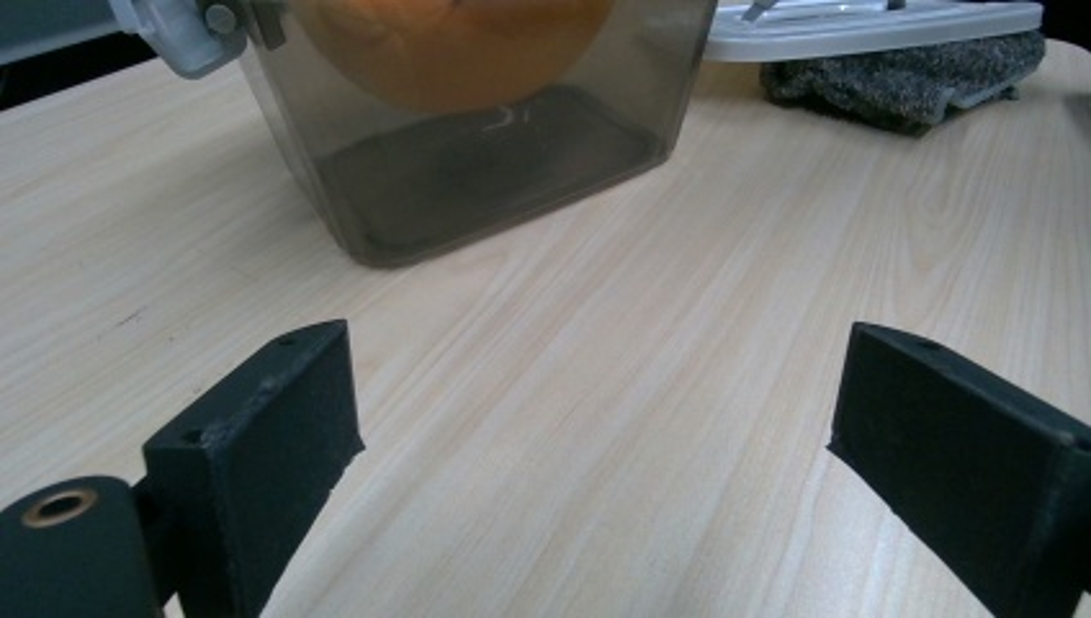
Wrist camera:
> What are the coordinates, in cm, of the orange plush in a camera-centered frame with axes x right, y down, z forward?
(-3.4, -8.9, 19.8)
